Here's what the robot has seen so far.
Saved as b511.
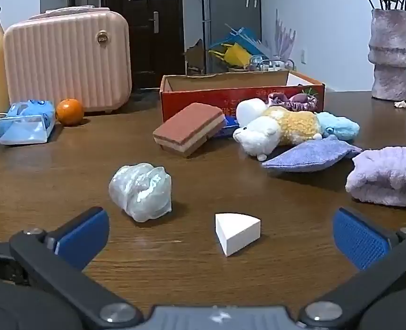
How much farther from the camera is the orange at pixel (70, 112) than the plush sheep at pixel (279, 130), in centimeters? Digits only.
19.7

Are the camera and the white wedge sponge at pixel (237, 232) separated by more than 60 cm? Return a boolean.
false

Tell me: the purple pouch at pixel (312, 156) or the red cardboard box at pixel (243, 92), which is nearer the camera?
purple pouch

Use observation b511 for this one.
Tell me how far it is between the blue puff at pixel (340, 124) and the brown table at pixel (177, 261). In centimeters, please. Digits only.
37.2

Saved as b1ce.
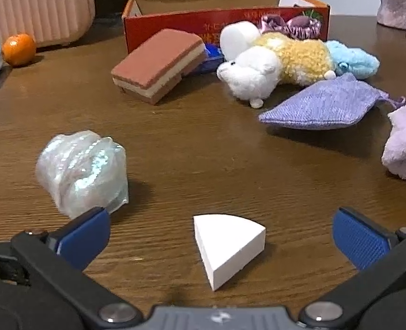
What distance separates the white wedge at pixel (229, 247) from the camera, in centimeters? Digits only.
19.2

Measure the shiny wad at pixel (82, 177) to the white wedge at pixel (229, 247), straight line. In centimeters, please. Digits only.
10.5

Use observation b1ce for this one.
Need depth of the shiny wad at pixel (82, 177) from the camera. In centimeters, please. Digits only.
22.3

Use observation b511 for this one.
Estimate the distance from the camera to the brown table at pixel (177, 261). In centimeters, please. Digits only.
30.5

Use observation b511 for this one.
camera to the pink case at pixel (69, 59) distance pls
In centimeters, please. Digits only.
74.1

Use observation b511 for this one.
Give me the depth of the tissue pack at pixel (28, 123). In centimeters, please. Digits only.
60.4

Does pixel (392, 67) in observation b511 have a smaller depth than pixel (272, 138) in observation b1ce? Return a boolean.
false

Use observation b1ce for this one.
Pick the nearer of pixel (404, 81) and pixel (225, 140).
pixel (225, 140)

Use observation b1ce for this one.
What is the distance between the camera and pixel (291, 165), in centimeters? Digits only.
28.6

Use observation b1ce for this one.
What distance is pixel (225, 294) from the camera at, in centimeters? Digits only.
18.9

